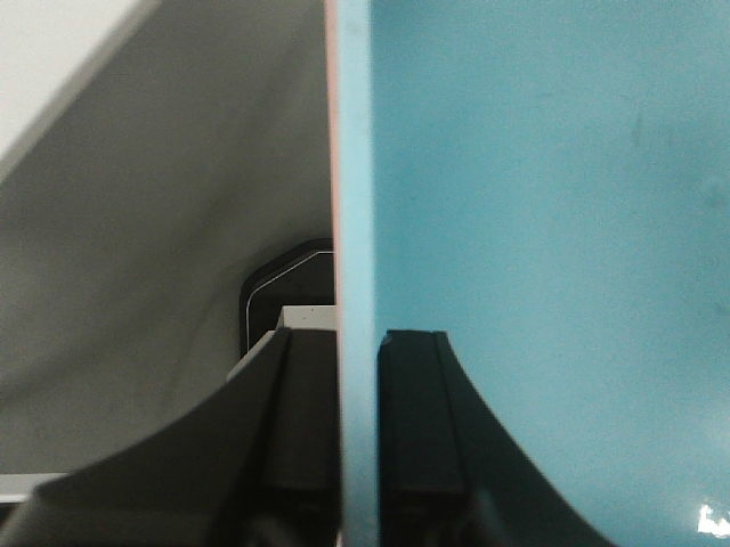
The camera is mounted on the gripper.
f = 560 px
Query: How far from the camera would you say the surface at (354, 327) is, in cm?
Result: 9.2 cm
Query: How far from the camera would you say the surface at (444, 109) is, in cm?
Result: 19.0 cm
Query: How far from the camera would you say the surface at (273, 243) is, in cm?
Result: 106.6 cm
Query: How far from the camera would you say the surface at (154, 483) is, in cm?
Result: 6.4 cm
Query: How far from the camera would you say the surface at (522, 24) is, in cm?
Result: 18.6 cm
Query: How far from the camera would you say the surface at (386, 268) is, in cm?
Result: 19.1 cm
